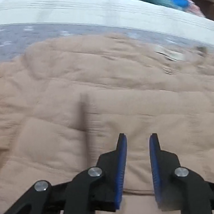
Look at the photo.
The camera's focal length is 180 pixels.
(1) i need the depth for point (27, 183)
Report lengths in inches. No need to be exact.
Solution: about 6 in
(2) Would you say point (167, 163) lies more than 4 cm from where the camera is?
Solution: yep
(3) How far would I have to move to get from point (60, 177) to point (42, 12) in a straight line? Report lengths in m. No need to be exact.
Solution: about 0.42 m
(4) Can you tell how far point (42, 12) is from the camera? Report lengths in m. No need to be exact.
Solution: about 0.41 m
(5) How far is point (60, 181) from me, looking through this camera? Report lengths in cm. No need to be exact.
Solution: about 16 cm
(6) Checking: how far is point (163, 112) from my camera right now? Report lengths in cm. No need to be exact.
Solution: about 23 cm
